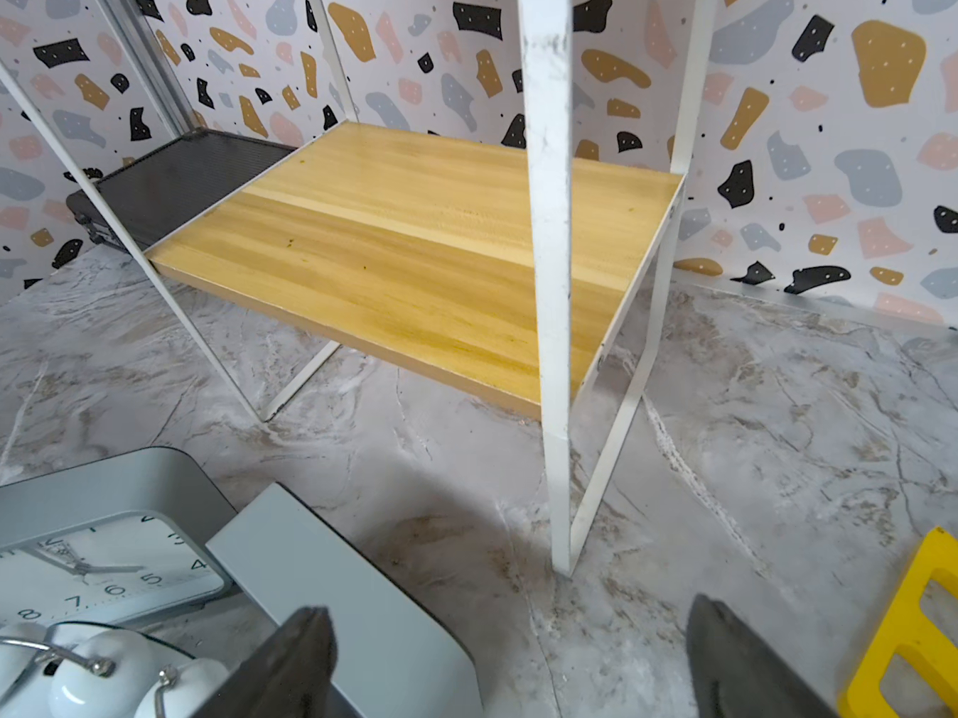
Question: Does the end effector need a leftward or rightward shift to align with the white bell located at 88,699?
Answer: left

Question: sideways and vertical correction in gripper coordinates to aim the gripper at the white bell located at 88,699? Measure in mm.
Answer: left by 183 millimeters, down by 126 millimeters

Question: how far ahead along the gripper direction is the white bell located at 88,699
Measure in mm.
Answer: 57 millimeters

